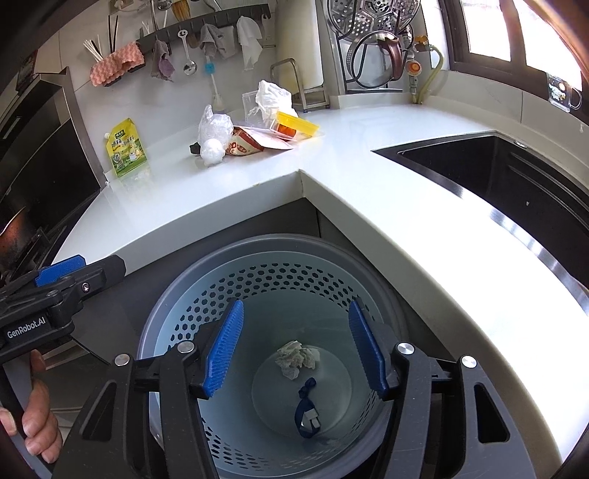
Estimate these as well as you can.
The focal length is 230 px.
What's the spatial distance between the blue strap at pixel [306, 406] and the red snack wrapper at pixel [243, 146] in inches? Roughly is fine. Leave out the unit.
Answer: 17
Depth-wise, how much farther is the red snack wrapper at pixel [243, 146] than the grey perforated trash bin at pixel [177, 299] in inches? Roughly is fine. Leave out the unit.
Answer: 2
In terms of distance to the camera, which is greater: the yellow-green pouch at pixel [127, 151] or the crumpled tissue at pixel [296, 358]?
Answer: yellow-green pouch
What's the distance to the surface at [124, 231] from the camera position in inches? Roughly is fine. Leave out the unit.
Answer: 9
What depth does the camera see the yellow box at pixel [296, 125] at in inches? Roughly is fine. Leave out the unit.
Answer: 12
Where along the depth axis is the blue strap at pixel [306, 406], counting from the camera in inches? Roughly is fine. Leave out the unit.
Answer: 13
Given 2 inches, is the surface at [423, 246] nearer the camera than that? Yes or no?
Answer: no
